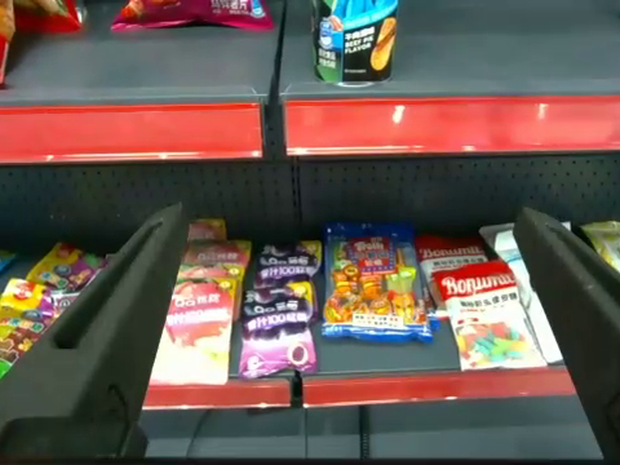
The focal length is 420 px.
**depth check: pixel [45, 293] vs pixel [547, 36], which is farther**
Pixel [45, 293].

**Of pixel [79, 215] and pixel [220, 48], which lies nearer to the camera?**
Pixel [220, 48].

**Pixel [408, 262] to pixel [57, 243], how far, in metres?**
0.630 metres.

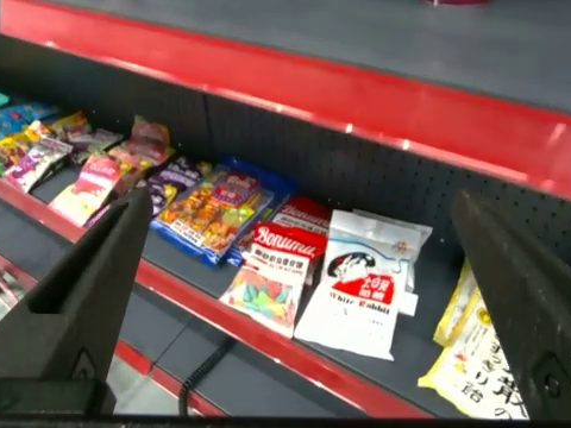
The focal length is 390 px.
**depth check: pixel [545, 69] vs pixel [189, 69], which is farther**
Pixel [189, 69].

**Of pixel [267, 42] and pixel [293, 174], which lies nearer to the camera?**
Pixel [267, 42].

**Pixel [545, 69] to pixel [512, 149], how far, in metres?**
0.072 metres.

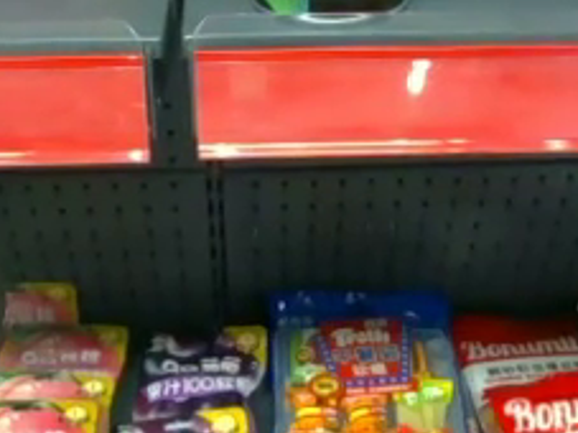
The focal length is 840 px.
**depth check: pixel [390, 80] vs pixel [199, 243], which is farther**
Pixel [199, 243].

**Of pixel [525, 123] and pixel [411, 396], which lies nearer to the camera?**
Pixel [525, 123].

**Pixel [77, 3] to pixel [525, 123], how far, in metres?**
0.183 metres.

